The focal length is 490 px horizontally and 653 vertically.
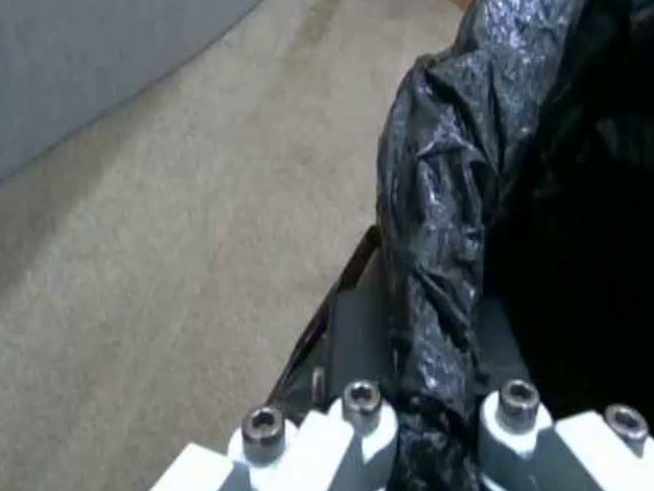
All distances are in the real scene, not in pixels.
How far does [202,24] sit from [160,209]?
0.873 feet

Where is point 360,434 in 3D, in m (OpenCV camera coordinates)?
(0.006, 0.026, 0.088)

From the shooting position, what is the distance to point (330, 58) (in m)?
0.885

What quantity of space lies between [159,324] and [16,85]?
8.50 inches

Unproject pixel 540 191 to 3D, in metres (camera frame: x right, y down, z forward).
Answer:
(0.085, -0.016, 0.190)

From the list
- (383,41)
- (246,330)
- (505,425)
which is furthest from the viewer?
(383,41)

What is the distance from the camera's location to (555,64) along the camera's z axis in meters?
0.136

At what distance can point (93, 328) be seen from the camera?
1.563 ft

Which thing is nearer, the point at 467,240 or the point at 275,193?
the point at 467,240

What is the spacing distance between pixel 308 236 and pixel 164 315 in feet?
0.641

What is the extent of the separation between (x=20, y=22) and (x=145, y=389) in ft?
0.903

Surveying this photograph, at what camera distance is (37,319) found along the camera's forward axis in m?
0.466

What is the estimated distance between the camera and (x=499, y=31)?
0.129 metres

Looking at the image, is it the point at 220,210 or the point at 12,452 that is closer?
the point at 12,452

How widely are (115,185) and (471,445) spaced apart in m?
0.563

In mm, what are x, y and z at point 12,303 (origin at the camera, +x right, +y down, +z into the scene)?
(-285, 41, 467)

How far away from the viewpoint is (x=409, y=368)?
9.3 centimetres

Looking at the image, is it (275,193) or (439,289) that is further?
(275,193)

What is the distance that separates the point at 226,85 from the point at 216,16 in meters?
0.089

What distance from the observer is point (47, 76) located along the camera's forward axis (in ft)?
1.734

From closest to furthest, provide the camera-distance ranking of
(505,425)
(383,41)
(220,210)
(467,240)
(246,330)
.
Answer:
(505,425) → (467,240) → (246,330) → (220,210) → (383,41)

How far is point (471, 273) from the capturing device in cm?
10.3

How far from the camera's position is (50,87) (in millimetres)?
536
